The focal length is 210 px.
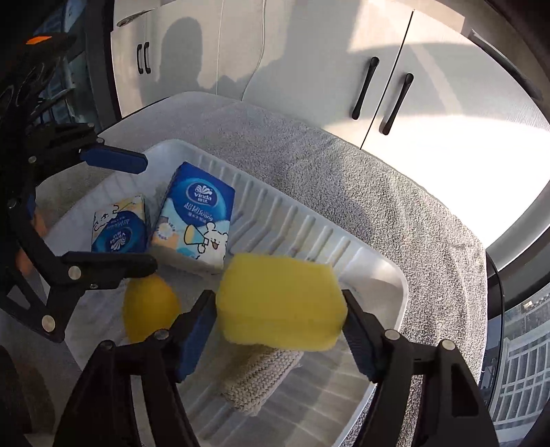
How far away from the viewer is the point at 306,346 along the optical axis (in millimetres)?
94

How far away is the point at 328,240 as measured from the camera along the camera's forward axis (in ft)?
0.516

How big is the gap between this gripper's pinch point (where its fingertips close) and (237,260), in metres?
0.034

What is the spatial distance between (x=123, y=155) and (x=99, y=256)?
96mm

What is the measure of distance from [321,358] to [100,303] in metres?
0.175

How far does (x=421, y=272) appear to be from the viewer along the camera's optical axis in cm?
18.0

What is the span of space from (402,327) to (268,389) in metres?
0.123

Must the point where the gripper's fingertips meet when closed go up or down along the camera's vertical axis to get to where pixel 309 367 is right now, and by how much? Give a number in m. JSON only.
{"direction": "down", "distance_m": 0.051}

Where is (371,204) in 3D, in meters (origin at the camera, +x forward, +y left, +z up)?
(0.223, -0.110, 0.039)

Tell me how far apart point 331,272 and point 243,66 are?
18.82 inches

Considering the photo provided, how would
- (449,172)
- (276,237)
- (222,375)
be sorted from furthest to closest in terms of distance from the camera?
(449,172), (276,237), (222,375)

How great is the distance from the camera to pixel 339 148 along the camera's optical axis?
283 mm

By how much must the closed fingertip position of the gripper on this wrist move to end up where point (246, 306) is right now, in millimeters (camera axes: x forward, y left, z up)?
(-35, 15, 5)

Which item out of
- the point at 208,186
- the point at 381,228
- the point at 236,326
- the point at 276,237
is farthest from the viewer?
the point at 381,228

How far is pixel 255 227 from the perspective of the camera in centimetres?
18.0

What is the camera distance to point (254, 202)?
0.176m

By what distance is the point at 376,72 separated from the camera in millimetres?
241

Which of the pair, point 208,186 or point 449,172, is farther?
point 449,172

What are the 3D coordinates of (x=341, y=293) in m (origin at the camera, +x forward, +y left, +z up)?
(0.106, -0.035, -0.029)

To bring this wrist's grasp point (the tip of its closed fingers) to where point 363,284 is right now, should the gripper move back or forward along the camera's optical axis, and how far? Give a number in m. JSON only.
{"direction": "forward", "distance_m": 0.027}

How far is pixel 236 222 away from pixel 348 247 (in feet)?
0.313

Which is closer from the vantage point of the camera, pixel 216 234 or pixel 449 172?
pixel 216 234

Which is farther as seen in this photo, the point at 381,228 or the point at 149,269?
the point at 381,228

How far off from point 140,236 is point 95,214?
0.216 ft

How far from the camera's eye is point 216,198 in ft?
0.487

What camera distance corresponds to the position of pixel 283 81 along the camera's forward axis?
1.124ft

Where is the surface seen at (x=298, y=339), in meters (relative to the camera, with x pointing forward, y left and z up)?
(0.092, -0.011, -0.048)
